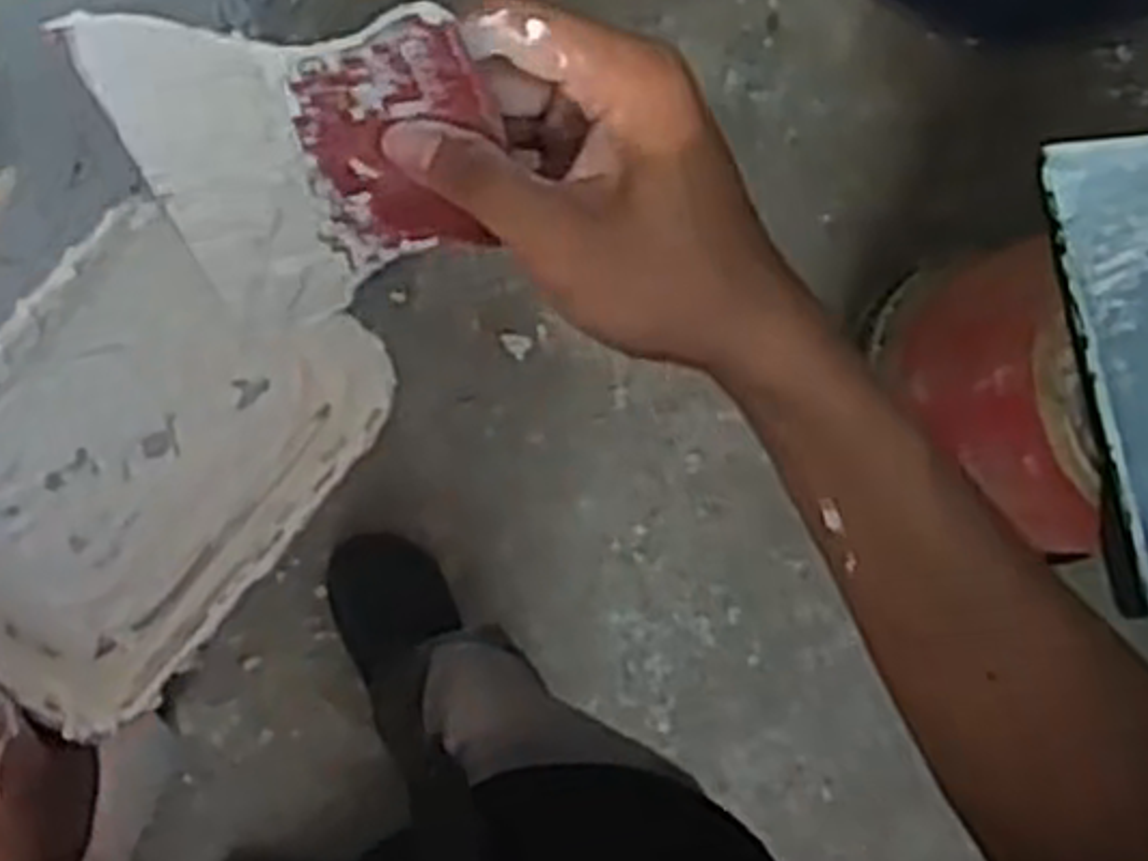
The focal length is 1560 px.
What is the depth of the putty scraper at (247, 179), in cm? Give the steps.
Endpoints: (103, 113), (501, 116)
Actual size ~ 11.3 cm
Size in pixels = sqrt((501 - 103)**2 + (116 - 113)**2) = 398 px
Depth = focal length * actual size / size in pixels = 1560 * 11.3 / 398 = 44.3 cm
